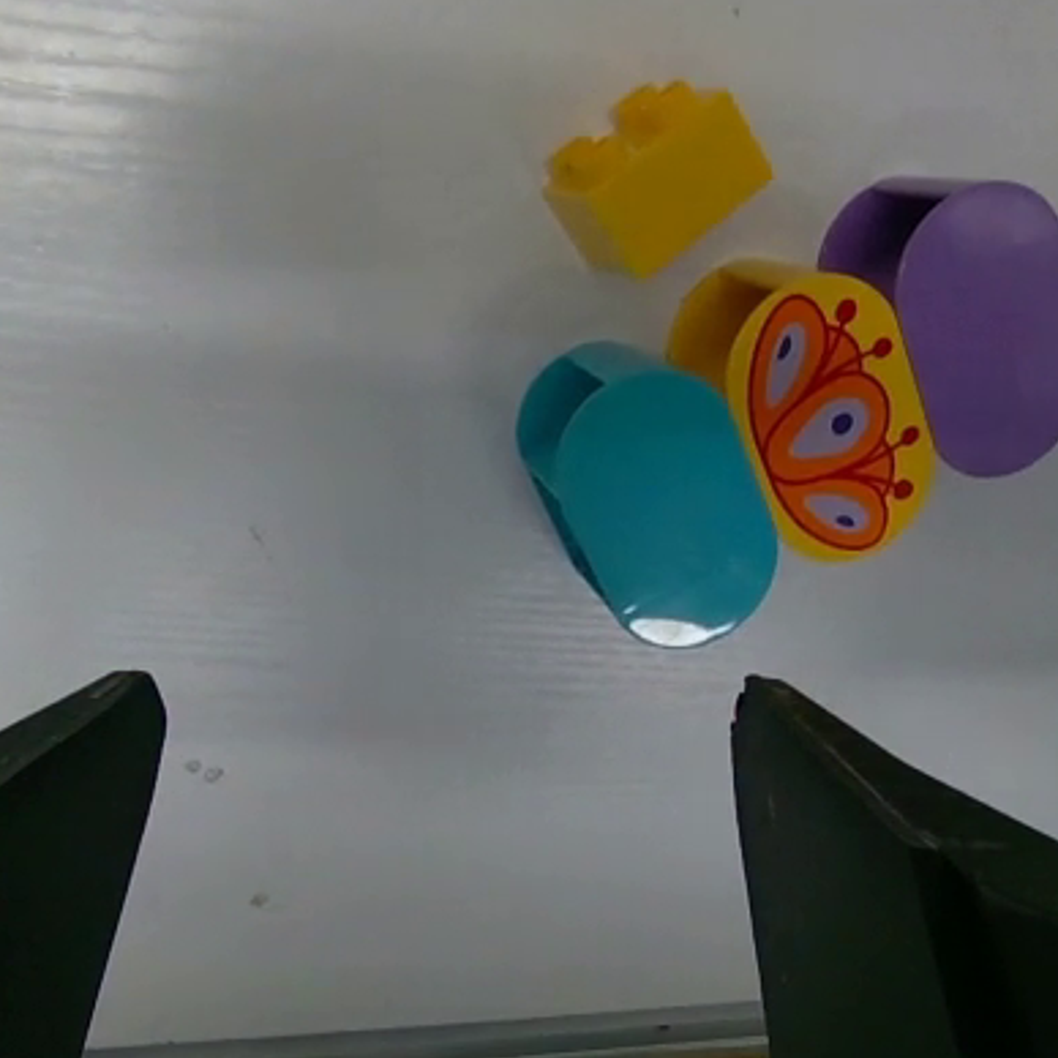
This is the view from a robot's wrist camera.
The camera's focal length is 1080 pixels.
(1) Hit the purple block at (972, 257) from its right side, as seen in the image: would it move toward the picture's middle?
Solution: yes
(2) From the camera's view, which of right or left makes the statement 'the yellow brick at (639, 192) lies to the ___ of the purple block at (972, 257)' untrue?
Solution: right
